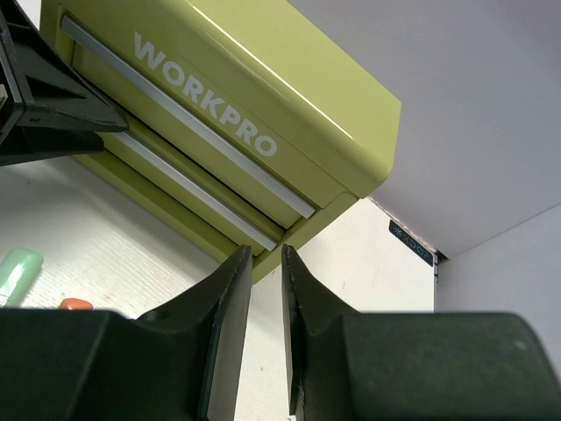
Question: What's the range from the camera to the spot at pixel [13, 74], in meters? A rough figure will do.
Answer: Approximately 0.20 meters.

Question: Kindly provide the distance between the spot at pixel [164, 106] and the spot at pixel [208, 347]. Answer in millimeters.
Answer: Approximately 248 millimeters.

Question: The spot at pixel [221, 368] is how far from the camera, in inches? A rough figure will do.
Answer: Approximately 3 inches.

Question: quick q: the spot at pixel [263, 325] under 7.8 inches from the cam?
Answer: No.

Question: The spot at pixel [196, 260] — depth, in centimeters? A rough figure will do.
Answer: Approximately 36 centimeters.

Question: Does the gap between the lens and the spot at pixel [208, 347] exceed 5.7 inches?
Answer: No.

